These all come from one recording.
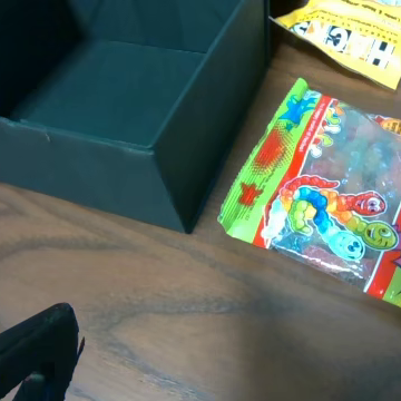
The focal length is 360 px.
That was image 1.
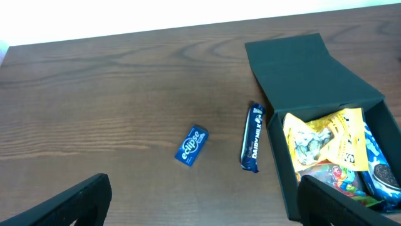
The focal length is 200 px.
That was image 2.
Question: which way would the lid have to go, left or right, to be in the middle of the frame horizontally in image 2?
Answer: left

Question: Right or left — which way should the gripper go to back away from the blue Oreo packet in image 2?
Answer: right

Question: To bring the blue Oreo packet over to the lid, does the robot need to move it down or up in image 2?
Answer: up

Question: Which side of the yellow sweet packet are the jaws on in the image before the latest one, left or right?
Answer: left

